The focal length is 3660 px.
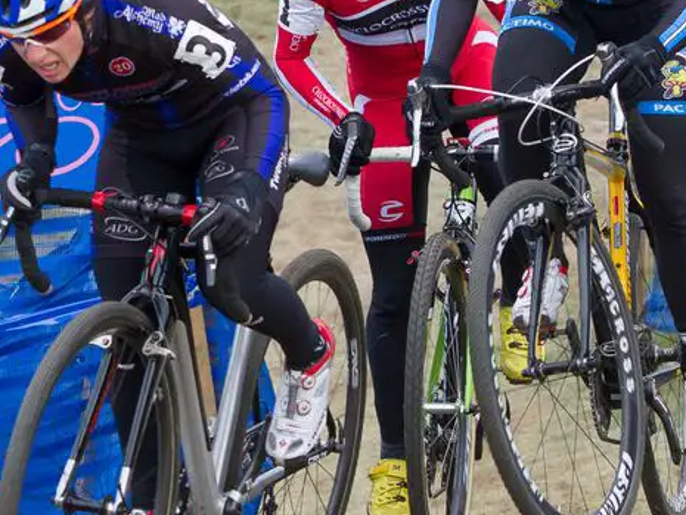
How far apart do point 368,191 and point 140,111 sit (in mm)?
2061

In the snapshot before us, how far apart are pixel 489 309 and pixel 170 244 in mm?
1133

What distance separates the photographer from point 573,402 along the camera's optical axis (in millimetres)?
17512

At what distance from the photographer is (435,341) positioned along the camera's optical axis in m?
12.1

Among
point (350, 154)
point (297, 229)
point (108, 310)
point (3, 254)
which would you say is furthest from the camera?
point (297, 229)

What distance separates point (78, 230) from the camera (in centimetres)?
1325

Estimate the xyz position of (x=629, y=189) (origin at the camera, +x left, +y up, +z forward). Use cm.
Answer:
(-102, 24, 1303)

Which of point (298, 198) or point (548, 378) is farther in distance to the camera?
point (298, 198)

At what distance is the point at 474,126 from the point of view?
13780mm

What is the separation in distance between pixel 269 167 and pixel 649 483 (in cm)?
261

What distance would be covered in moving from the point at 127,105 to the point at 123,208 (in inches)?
30.1

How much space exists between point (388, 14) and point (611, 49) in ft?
6.95

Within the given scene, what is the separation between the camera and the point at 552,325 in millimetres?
12084

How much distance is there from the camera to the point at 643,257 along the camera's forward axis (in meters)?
17.4

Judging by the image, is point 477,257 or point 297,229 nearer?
point 477,257

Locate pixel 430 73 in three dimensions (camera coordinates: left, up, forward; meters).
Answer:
(-0.29, 0.61, 12.12)

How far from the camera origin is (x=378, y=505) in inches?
493

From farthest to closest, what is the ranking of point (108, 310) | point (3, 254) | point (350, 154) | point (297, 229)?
1. point (297, 229)
2. point (3, 254)
3. point (350, 154)
4. point (108, 310)

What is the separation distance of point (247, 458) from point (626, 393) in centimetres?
143

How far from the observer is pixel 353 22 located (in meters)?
13.9

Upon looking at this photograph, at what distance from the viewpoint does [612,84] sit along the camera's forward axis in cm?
1133

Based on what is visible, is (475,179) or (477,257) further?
(475,179)

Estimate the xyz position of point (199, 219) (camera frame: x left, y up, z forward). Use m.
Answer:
(0.40, 0.11, 10.25)
